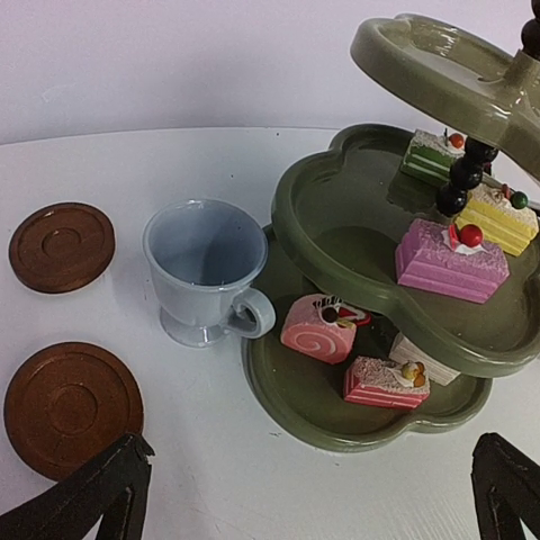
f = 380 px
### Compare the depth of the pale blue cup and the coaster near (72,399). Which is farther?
pale blue cup

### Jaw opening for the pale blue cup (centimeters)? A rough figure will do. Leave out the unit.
8

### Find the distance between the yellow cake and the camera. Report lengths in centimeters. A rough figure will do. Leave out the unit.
27

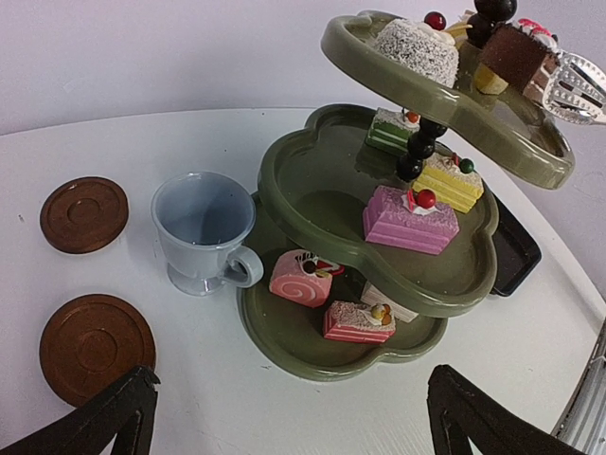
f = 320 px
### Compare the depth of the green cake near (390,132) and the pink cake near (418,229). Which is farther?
green cake

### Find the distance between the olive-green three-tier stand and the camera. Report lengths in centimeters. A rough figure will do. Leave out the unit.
27

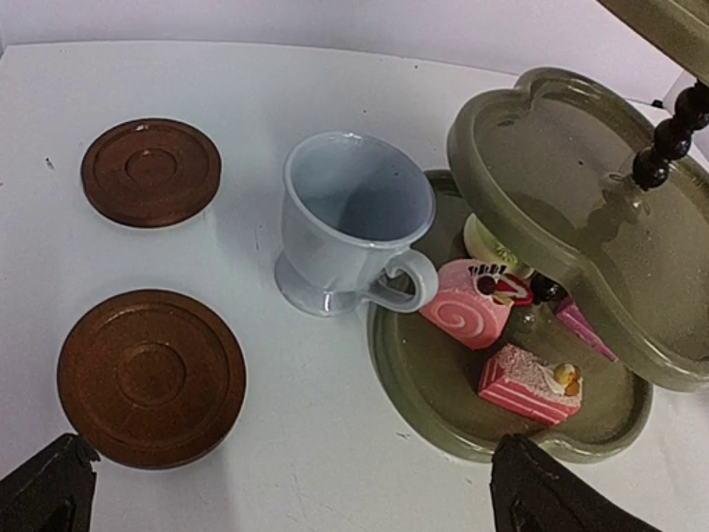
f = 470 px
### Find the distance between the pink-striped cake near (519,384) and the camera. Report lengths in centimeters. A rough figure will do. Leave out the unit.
26

